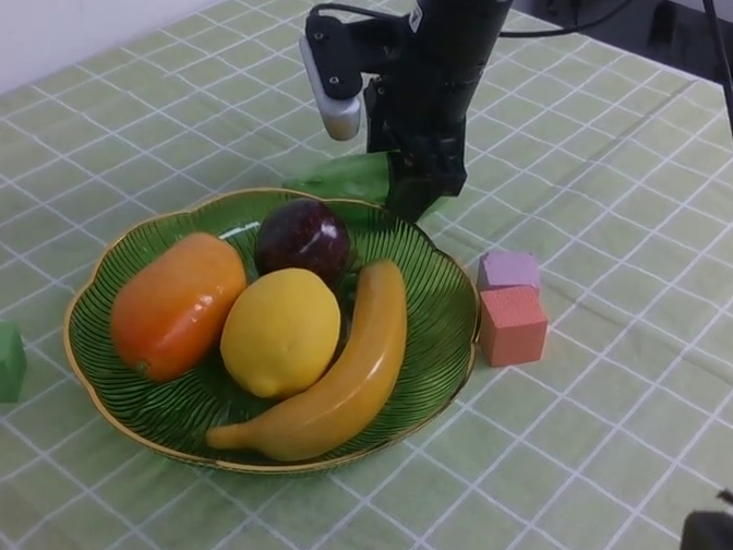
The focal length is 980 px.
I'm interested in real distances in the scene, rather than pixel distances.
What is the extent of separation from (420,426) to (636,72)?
1.669ft

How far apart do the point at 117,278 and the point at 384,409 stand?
0.606ft

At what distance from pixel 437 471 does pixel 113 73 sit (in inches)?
19.54

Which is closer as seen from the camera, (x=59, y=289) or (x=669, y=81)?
(x=59, y=289)

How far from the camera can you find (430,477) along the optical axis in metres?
0.526

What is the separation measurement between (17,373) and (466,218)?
0.322 meters

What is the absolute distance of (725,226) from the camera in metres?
0.715

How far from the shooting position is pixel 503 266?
0.615 meters

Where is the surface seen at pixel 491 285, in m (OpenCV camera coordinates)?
(0.076, 0.006, 0.601)

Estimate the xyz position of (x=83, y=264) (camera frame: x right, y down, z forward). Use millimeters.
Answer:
(-187, -7, 655)

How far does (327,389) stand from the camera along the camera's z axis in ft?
1.726

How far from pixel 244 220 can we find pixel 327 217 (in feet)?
0.234

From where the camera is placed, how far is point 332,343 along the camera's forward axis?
1.781 ft

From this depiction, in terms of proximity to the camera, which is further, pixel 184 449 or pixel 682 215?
pixel 682 215

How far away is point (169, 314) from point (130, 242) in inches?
3.80

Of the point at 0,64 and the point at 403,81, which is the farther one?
the point at 0,64

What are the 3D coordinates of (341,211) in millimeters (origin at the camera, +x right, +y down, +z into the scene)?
(-16, -41, 641)

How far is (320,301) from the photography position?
54.5cm

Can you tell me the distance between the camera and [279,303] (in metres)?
0.536

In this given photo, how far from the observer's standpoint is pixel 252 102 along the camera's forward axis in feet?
2.706

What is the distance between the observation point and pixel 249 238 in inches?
25.21
